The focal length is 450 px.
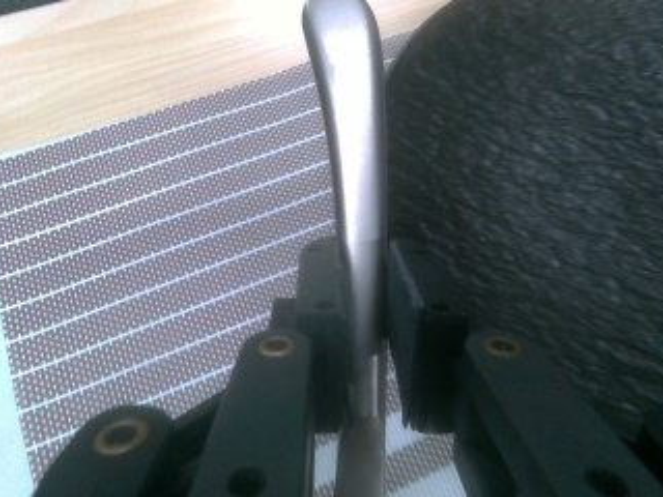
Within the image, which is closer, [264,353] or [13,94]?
[264,353]

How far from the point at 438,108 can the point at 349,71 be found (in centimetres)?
9.2

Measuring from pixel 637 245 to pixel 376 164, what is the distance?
0.130 metres

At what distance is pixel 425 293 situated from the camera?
8.0 cm

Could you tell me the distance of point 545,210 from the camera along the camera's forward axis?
0.171 meters

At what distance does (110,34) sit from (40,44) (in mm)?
35

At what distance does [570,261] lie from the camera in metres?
0.166

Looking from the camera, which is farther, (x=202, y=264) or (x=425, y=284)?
(x=202, y=264)

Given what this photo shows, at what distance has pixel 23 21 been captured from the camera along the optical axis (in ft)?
0.749

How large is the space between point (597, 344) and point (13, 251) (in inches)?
8.54

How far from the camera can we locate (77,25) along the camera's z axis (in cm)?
22.9

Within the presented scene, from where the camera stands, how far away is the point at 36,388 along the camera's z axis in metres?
0.155

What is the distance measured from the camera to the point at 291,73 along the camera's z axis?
0.200 meters

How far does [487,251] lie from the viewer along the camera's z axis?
0.163 metres

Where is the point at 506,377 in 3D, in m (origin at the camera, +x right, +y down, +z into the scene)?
(0.025, 0.018, 0.064)

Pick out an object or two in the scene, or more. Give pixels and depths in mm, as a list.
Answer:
- placemat (139,249): 172 mm
- dark textured plate (585,187): 176 mm

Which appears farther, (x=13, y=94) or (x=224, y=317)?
(x=13, y=94)

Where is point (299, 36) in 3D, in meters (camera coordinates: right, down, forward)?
(-0.017, -0.110, 0.232)
